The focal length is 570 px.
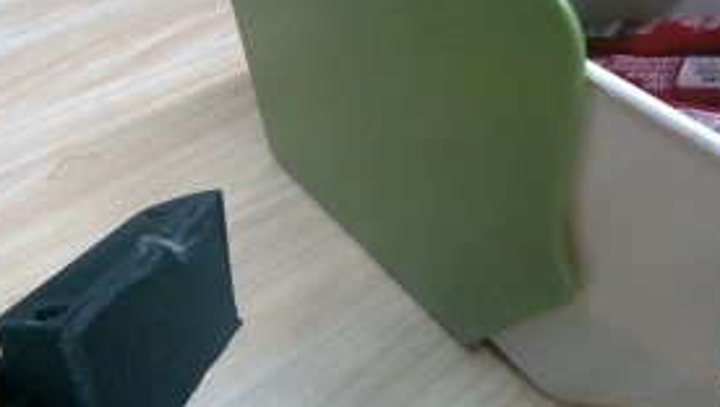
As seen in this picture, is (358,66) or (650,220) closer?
(650,220)

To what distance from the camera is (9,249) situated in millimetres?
228

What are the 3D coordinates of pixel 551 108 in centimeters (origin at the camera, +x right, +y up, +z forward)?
(3.3, 1.7, 9.5)

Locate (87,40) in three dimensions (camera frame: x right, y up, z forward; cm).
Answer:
(-14.4, 8.7, 32.1)

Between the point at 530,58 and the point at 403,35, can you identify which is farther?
the point at 403,35

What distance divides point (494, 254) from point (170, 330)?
0.081 metres

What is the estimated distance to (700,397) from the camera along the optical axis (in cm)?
9.7

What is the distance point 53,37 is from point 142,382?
30.6 cm

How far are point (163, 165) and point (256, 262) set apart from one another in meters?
0.070

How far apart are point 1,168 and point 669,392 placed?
0.870 ft

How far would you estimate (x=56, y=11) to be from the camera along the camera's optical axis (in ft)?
1.128

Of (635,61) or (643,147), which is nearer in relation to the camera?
(643,147)

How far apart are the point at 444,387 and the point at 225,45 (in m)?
0.218

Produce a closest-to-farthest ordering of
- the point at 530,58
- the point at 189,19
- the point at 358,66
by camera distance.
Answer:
the point at 530,58
the point at 358,66
the point at 189,19

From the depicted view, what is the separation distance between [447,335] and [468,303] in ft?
0.093

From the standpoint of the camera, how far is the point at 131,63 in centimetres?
30.4

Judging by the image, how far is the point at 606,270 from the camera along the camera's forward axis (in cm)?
10.0

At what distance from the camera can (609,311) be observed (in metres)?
0.107

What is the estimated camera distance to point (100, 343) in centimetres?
6.8

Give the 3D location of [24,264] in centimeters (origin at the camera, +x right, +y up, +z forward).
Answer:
(-12.0, -2.2, 22.2)

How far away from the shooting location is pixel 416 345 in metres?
0.186

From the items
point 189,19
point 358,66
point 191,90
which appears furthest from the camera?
point 189,19

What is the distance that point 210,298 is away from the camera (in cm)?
9.0
